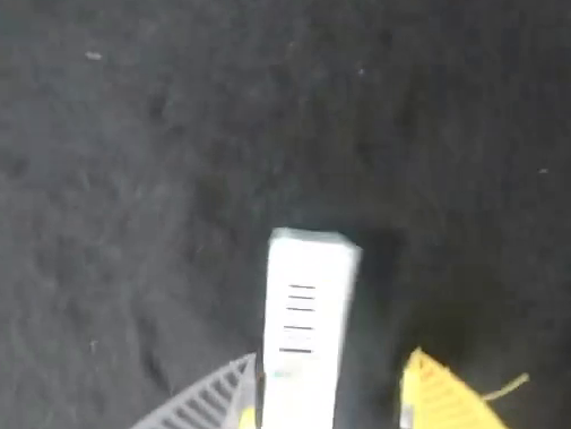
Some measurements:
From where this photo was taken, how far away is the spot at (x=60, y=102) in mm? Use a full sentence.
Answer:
The photo places the spot at (x=60, y=102) at a depth of 168 millimetres.
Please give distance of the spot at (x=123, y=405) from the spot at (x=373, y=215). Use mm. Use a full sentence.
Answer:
The spot at (x=123, y=405) and the spot at (x=373, y=215) sit about 111 millimetres from each other.
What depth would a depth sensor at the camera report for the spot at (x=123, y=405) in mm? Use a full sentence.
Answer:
The spot at (x=123, y=405) is at a depth of 178 millimetres.
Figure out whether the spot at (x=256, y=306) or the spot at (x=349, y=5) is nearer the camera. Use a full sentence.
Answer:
In the comparison between the spot at (x=349, y=5) and the spot at (x=256, y=306), the closer to the camera is the spot at (x=349, y=5).
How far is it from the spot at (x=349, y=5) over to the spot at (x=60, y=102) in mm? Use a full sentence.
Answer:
Going straight from the spot at (x=349, y=5) to the spot at (x=60, y=102) covers 97 millimetres.
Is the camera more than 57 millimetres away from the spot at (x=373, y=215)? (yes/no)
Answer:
yes
